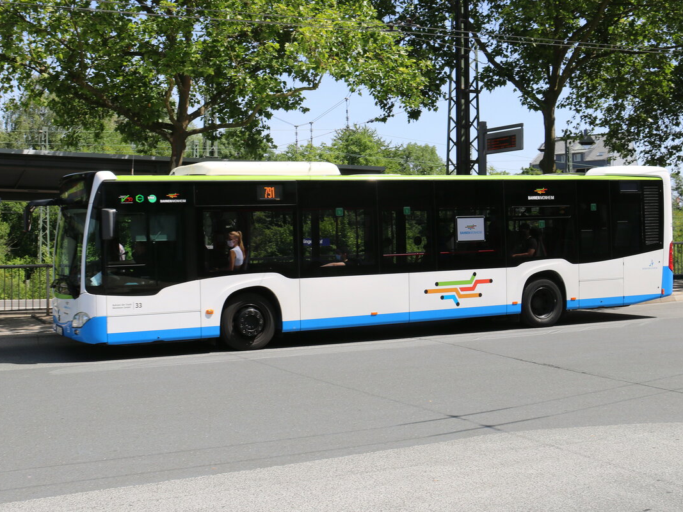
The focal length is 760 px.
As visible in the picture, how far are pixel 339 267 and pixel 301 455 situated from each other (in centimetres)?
686

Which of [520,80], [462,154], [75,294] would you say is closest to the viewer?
[75,294]

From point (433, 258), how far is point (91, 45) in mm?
8107

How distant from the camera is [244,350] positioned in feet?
39.7

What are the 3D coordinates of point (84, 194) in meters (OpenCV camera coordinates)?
(-3.80, -0.91, 11.32)

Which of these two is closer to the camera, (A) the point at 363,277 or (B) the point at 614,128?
(A) the point at 363,277

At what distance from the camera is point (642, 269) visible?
15043 millimetres

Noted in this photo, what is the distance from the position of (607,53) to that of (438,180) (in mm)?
12484

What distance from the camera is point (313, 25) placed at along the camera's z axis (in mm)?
15976

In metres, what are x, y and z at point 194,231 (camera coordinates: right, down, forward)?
(-2.26, -0.38, 11.70)

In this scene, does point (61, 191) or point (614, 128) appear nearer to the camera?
point (61, 191)

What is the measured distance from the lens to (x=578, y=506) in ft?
15.2

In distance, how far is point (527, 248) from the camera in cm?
1421

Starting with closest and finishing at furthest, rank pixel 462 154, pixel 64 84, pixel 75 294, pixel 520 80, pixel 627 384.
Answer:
1. pixel 627 384
2. pixel 75 294
3. pixel 64 84
4. pixel 462 154
5. pixel 520 80

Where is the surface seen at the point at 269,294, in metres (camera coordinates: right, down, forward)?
(-1.17, 0.63, 12.30)

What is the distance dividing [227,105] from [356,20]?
3489 millimetres

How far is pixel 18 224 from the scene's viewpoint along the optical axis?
213 feet

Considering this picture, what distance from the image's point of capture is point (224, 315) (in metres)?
11.9

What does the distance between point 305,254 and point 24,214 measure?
14.6 ft

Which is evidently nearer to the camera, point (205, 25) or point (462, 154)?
point (205, 25)

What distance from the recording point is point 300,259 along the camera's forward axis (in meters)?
12.4

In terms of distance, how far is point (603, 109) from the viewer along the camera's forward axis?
90.5ft

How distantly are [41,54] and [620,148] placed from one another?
21.4 metres
